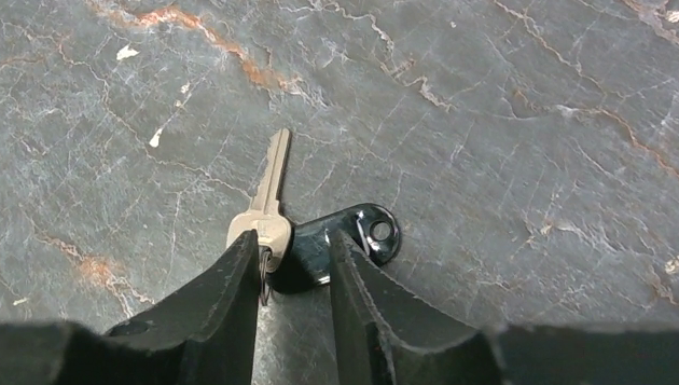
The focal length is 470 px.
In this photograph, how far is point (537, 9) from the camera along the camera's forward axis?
166 mm

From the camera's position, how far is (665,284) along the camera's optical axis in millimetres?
137

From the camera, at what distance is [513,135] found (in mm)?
156

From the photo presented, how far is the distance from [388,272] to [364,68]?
75mm

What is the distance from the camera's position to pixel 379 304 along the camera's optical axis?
8.8 cm

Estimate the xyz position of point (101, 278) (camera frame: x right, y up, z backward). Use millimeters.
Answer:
(-92, -33, -172)

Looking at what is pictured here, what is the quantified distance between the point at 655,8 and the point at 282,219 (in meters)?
0.140

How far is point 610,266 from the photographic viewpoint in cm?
14.1

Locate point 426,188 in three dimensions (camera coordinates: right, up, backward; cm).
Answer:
(2.8, 0.1, -15.7)

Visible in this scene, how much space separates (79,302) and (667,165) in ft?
0.672

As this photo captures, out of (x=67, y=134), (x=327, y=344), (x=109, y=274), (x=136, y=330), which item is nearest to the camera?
(x=136, y=330)

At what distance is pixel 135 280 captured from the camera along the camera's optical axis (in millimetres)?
169

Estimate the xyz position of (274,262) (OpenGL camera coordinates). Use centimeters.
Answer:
(-2.2, -2.3, -15.5)

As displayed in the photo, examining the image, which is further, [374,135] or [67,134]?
[67,134]

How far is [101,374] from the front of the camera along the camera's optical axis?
0.036m

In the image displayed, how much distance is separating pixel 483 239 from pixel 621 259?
0.038 metres

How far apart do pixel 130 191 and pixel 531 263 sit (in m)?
0.147

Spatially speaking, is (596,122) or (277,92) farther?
(277,92)

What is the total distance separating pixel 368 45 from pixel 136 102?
0.099m

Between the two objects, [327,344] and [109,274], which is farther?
[109,274]

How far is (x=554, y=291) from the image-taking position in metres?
0.142

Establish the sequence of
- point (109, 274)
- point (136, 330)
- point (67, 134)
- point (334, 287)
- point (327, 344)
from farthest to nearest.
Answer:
1. point (67, 134)
2. point (109, 274)
3. point (327, 344)
4. point (334, 287)
5. point (136, 330)

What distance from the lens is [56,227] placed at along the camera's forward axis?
18.2 cm
